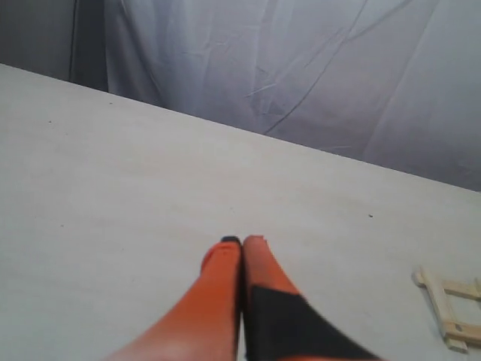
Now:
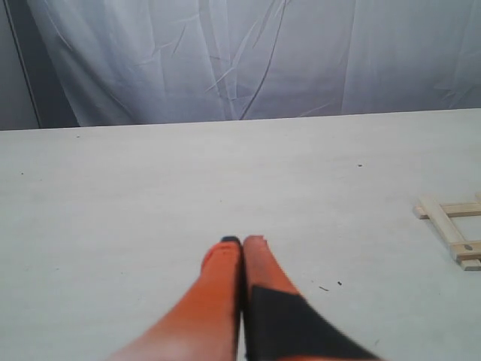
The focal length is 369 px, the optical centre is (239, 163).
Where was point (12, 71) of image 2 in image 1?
[62, 20]
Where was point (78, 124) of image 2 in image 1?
[108, 89]
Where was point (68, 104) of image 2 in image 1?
[104, 68]
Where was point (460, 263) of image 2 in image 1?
[446, 341]
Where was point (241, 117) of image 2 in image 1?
[265, 133]
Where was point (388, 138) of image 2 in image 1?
[403, 198]
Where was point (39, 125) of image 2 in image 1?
[70, 79]
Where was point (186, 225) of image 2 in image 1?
[195, 221]
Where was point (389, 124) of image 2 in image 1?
[406, 185]
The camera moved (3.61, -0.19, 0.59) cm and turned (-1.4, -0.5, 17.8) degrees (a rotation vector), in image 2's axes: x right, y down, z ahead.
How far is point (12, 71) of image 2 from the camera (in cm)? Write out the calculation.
In image 1: (62, 20)
Lens distortion: small
Without the rotation = (62, 20) rotated by (1.4, 0.5, -17.8) degrees = (28, 71)
Disparity in x = 28 - 12 = 16 px
Pixels from centre = 28 - 239 = -211 px
Depth = (focal length * move right - pixels from centre * move ahead) / disparity = (369 * 3.61 - (-211) * 0.59) / 16 = (1332.09 - (-124.49)) / 16 = 1456.58 / 16 = 91.0 cm
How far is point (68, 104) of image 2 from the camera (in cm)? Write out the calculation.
In image 1: (104, 68)
Lens distortion: small
Without the rotation = (104, 68) rotated by (1.4, 0.5, -17.8) degrees = (83, 104)
Disparity in x = 83 - 68 = 15 px
Pixels from centre = 83 - 239 = -156 px
Depth = (focal length * move right - pixels from centre * move ahead) / disparity = (369 * 3.61 - (-156) * 0.59) / 15 = (1332.09 - (-92.04)) / 15 = 1424.13 / 15 = 94.9 cm
